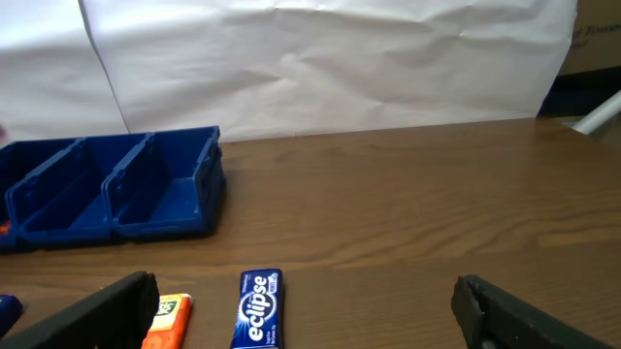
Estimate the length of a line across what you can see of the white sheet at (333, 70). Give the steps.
Real span ≈ 81.3 cm
Endpoints: (107, 70), (558, 70)
Span in the image = 558 - 107 = 451 px
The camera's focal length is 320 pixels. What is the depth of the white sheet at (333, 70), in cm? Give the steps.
Depth = focal length · real span / span in the image = 320 · 81.3 / 451 = 57.7 cm
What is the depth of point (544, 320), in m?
0.068
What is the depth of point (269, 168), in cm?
52.0
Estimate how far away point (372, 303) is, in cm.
28.6
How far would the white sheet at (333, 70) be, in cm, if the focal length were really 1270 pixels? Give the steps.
Depth = focal length · real span / span in the image = 1270 · 81.3 / 451 = 228.9 cm
